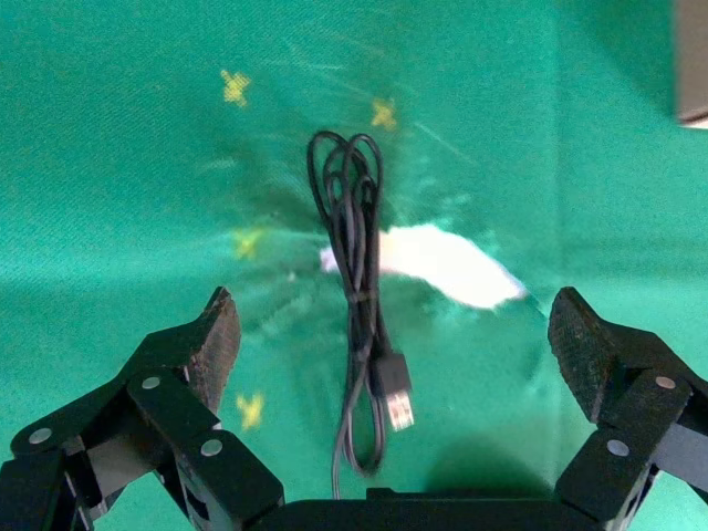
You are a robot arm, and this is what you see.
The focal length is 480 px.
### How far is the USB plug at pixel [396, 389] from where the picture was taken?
0.209 m.

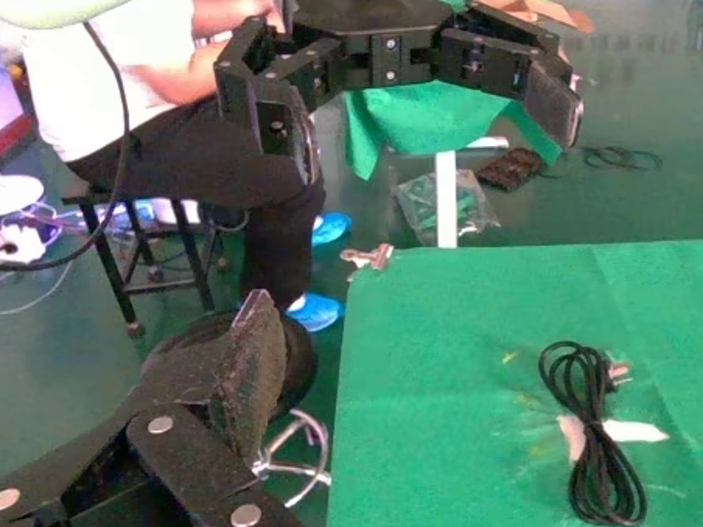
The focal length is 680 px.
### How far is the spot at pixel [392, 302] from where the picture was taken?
0.864 m.

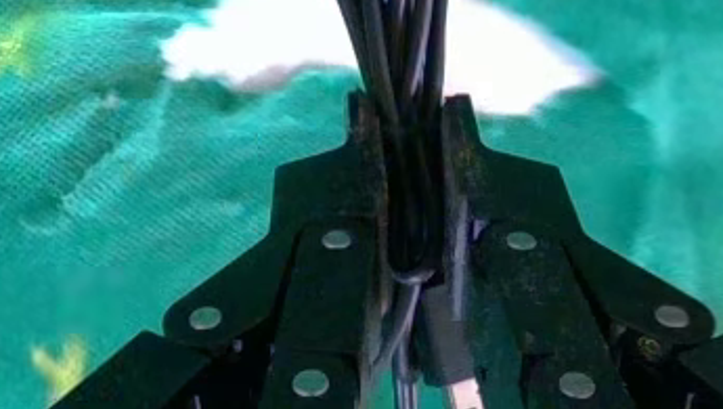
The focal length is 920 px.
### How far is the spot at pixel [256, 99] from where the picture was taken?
0.212 m.

